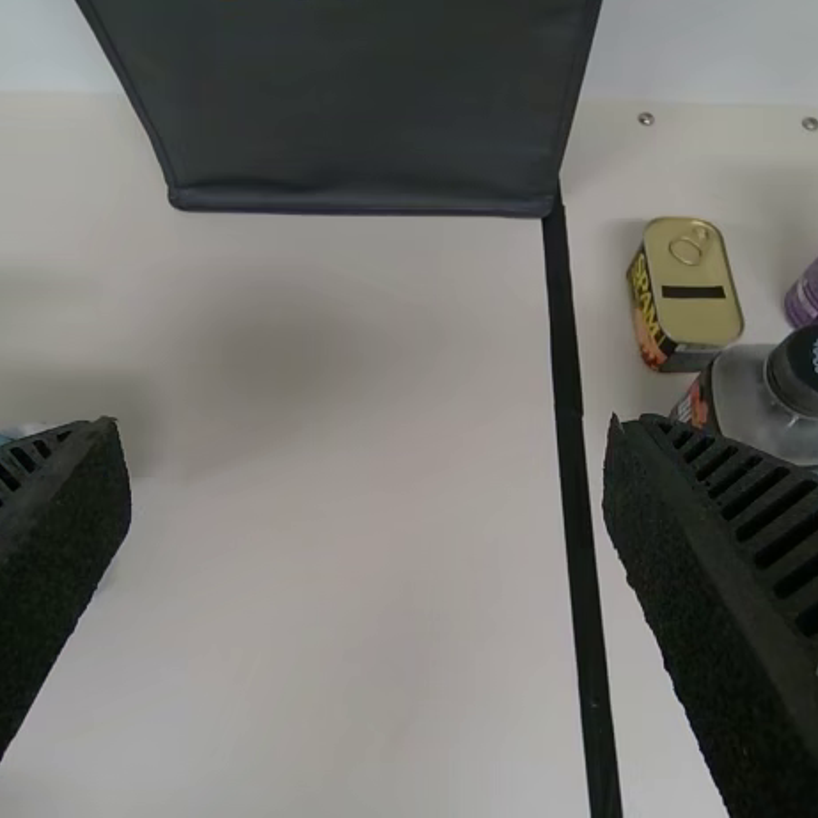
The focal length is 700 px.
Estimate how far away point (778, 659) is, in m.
0.07
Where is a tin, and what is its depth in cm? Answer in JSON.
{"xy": [682, 284], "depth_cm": 47.2}
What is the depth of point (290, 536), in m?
0.44
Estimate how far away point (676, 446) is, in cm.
10.4
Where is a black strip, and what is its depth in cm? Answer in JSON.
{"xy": [559, 281], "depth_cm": 52.7}
